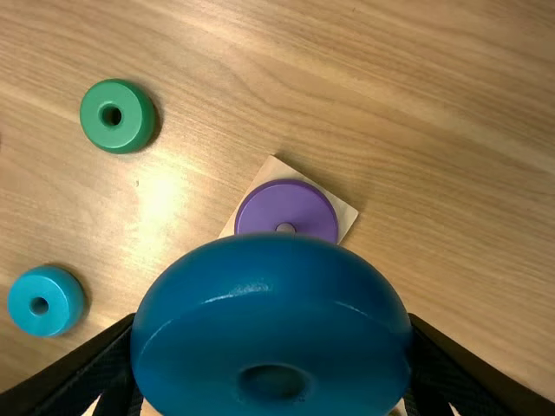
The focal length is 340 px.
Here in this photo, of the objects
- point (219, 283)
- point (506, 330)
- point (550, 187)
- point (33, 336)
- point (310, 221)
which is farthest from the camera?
point (33, 336)

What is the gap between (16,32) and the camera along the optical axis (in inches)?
10.76

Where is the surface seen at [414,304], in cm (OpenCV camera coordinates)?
(12.3, 8.2, 28.9)

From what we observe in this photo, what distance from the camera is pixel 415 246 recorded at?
0.922ft

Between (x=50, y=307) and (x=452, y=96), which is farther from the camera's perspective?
(x=50, y=307)

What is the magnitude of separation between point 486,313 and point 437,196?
0.368 ft

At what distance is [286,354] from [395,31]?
267 millimetres

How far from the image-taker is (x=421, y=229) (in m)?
0.278

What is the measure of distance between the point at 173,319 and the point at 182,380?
0.018 m

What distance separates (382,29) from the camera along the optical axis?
25.6cm

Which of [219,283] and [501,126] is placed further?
[501,126]

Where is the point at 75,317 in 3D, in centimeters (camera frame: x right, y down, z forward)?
(-17.5, 9.6, 29.5)

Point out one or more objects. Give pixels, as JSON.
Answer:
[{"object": "dark blue ring", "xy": [273, 304]}, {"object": "purple ring", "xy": [290, 206]}]

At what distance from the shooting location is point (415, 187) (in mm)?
273

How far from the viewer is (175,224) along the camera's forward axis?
0.290 m

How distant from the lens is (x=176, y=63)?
0.885 ft

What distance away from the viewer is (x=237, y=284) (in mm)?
64

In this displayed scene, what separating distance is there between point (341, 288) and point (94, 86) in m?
0.268
